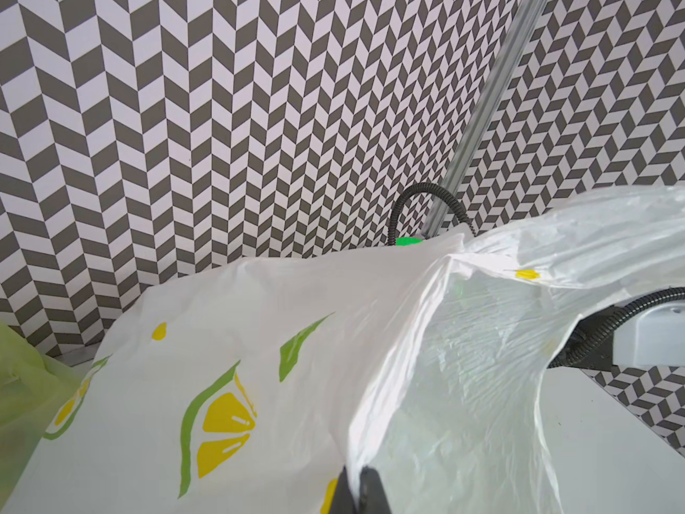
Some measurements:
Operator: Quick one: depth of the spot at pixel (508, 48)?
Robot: 680 mm
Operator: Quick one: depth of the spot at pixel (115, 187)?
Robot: 373 mm
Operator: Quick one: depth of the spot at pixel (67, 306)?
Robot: 411 mm
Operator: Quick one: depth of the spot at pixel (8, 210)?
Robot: 326 mm
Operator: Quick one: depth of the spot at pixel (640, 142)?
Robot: 589 mm
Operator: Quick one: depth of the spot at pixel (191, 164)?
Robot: 414 mm
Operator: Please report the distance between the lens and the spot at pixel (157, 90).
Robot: 352 mm
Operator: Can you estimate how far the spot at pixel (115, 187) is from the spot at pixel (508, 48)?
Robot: 689 mm
